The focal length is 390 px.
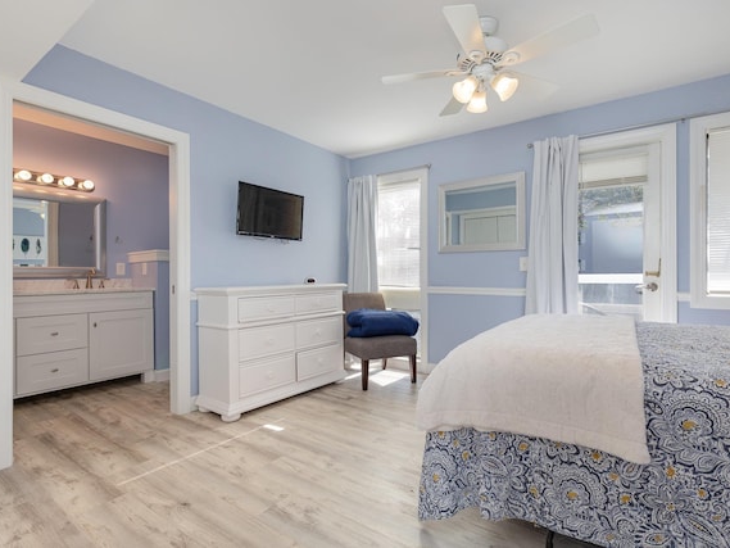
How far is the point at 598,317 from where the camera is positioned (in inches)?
92.3

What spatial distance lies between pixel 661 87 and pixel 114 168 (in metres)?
5.11

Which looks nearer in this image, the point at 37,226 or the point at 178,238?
the point at 178,238

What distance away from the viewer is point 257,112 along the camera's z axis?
340 cm

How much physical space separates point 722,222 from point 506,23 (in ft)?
7.19

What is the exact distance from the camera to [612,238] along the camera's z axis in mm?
3230

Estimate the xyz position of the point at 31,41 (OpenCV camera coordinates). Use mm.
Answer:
(-1516, -1057, 1792)

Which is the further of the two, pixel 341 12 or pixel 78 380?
pixel 78 380

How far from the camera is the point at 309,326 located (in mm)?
3457

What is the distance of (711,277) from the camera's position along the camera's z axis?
2.81m

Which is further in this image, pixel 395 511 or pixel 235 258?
pixel 235 258

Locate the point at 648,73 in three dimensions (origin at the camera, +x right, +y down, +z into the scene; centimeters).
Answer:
(201, -142, 271)

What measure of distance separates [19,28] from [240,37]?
3.40 feet

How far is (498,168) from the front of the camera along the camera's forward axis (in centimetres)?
373

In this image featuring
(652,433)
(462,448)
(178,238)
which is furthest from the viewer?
(178,238)

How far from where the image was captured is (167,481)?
6.58 feet

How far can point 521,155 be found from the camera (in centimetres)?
358

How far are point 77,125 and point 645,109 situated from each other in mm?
4732

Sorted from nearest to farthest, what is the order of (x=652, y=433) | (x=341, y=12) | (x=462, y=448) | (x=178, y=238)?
(x=652, y=433) < (x=462, y=448) < (x=341, y=12) < (x=178, y=238)

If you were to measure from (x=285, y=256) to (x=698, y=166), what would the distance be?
11.5 feet

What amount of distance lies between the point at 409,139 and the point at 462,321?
6.51 feet

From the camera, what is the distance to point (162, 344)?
4.03 metres

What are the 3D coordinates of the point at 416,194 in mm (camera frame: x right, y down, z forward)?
(583, -898, 4361)
